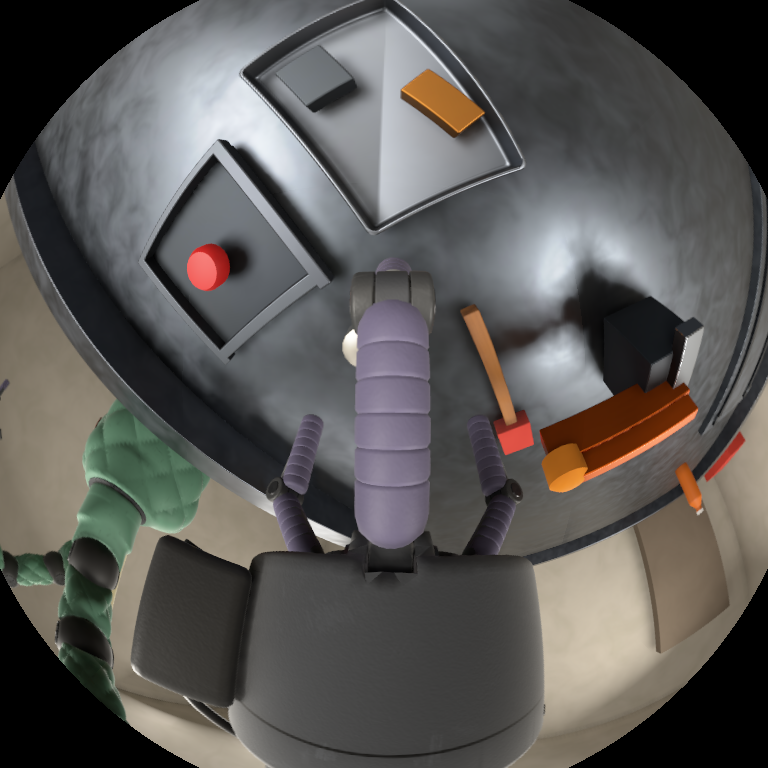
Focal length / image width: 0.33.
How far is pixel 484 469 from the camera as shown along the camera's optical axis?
118 mm

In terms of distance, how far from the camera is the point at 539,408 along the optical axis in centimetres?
34.3

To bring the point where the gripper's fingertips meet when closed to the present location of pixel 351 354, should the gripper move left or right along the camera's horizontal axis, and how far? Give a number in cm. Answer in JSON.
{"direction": "left", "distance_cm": 4.1}

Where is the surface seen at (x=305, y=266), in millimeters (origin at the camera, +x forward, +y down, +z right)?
(207, -105, -70)

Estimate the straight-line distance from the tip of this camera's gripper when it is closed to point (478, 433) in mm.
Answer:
54

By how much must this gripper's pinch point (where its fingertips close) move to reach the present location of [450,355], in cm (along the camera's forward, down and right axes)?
(15.9, -3.3, 7.2)

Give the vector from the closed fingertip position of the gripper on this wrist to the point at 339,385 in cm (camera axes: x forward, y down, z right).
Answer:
(19.9, 0.2, -6.4)

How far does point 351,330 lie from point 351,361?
3.8 cm

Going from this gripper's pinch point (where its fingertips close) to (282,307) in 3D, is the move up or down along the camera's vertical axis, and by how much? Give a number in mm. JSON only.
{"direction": "up", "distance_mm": 76}

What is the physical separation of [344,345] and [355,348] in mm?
13

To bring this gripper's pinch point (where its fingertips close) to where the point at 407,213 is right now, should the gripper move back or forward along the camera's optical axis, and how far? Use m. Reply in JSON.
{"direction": "forward", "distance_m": 0.038}

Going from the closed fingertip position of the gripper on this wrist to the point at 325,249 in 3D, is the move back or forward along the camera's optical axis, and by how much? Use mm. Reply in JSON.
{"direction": "forward", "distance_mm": 86}

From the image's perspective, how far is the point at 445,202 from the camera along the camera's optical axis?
7.24 inches

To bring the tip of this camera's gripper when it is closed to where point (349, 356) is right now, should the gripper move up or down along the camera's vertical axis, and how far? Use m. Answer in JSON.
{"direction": "up", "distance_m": 0.030}

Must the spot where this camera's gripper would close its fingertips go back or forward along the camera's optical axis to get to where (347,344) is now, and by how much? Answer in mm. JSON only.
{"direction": "forward", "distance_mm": 133}

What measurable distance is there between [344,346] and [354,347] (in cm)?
1.2

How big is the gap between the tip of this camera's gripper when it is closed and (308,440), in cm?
5.6

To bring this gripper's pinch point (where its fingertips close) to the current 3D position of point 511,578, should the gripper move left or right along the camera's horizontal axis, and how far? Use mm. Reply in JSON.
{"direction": "right", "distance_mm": 19}

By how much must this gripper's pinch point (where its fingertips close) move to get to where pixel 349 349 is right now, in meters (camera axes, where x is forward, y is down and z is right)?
(0.136, -0.037, -0.042)

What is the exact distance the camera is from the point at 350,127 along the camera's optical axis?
13.7 cm
